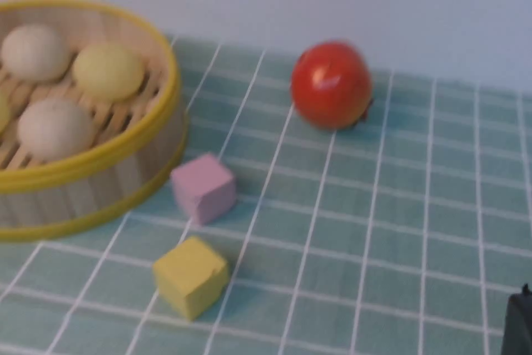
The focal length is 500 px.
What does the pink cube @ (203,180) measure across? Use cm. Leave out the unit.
5.3

